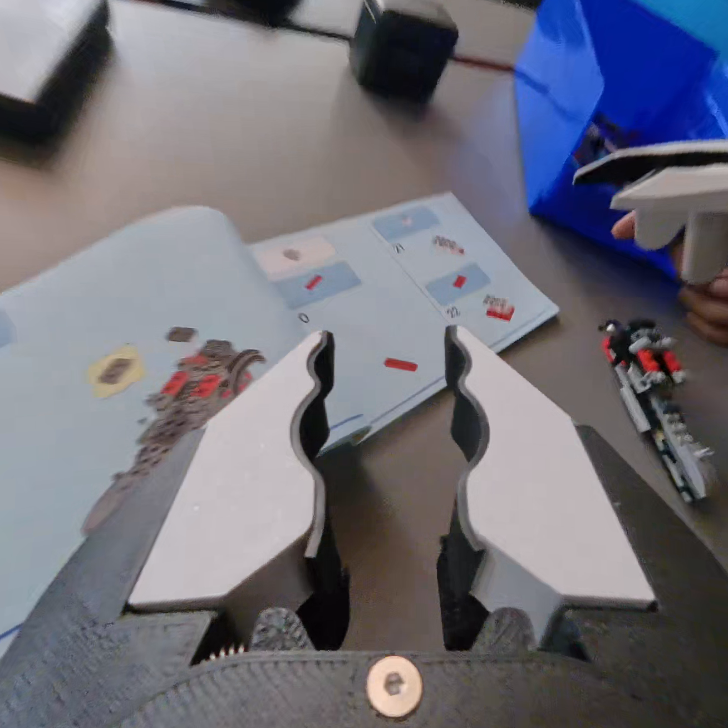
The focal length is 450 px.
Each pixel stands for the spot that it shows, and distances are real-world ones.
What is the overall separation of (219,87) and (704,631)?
1.237ft

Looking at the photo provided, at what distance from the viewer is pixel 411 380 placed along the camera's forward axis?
245 mm

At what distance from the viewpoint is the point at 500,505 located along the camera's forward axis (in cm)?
7.4

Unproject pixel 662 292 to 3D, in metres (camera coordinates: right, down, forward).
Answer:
(0.271, -0.063, 0.391)

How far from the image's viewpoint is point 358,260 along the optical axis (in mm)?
280

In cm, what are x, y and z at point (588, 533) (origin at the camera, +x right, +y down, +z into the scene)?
(3.6, 2.7, 6.8)

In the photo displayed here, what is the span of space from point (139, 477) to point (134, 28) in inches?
12.49

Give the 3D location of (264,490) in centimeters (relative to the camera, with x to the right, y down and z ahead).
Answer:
(-1.7, 2.3, 8.0)

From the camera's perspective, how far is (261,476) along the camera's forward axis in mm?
83

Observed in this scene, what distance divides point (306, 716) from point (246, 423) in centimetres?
5.9

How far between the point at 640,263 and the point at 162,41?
421mm

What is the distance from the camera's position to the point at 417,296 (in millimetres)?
281

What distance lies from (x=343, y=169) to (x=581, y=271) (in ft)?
0.679

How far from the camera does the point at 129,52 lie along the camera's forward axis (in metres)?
0.310

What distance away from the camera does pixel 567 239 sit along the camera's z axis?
38.1 cm

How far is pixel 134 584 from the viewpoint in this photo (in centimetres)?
6.6

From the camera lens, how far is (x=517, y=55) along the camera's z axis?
0.558 metres
